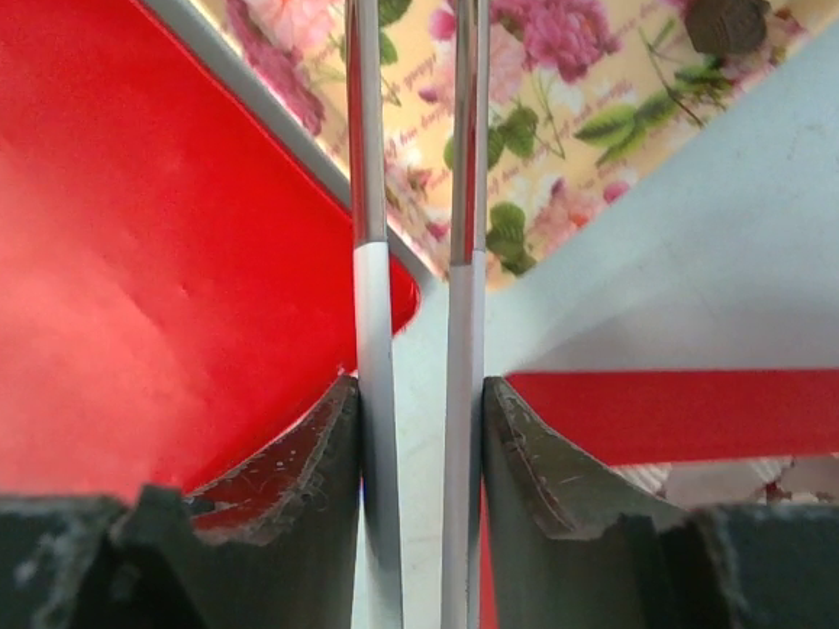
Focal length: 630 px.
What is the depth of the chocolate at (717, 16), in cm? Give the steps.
Physical size ≈ 2.6 cm
Endpoints: (686, 16), (764, 16)
Apparent size = 764 - 686 = 78 px
Distance from the camera = focal length · physical size / apparent size = 630 · 2.6 / 78 = 21.0 cm
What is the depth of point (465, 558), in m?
0.128
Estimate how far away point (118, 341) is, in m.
0.230
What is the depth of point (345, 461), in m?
0.100
